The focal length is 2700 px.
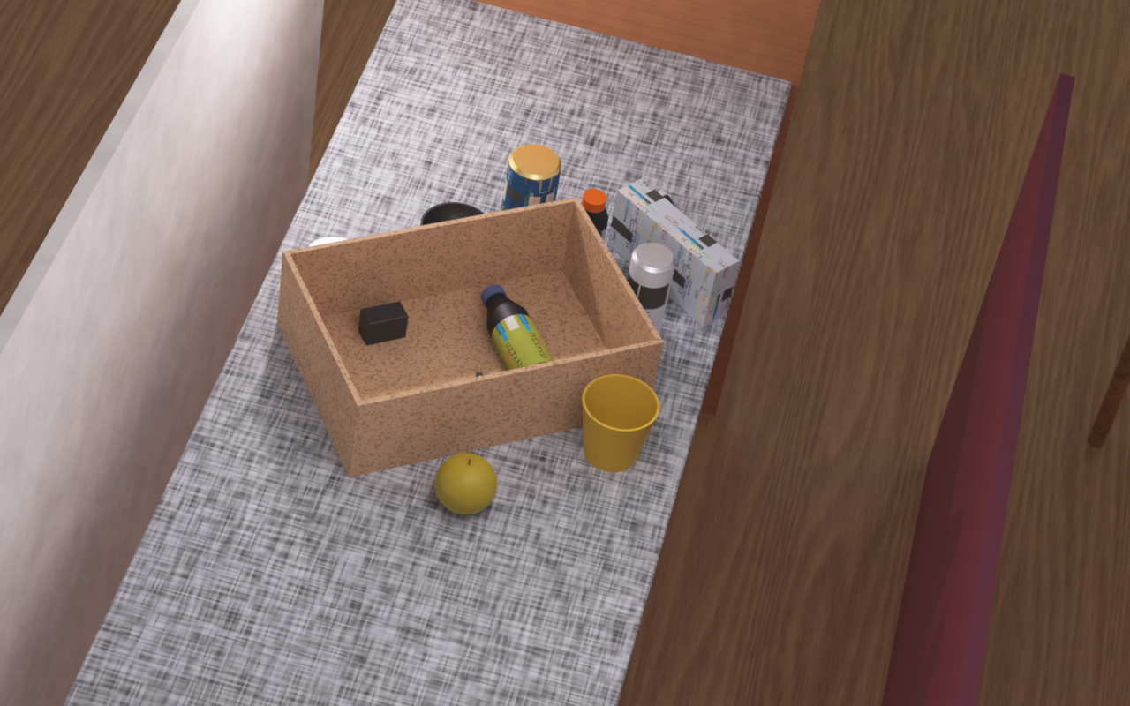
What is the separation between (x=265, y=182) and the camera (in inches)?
147.98

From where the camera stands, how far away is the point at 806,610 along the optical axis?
154.82 inches

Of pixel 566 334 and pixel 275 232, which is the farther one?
pixel 275 232

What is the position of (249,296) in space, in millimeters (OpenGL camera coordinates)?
(-452, 82, -3860)

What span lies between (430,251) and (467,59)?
0.48 m

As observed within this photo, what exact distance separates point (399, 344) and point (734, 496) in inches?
38.00

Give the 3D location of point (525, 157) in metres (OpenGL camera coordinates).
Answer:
(-0.049, 0.243, -3.344)

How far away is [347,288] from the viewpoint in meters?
3.25

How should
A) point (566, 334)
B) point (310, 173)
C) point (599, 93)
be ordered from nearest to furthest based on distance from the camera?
1. point (566, 334)
2. point (599, 93)
3. point (310, 173)

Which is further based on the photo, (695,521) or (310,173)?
(310,173)

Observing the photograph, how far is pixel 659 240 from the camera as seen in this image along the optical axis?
10.974 ft

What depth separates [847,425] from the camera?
4.21m

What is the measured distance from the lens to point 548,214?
330.0 cm

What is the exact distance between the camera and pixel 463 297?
332.5cm

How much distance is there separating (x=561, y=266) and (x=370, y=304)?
0.25m

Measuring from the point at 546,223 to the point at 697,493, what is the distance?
34.28 inches

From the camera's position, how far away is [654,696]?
3.78 metres
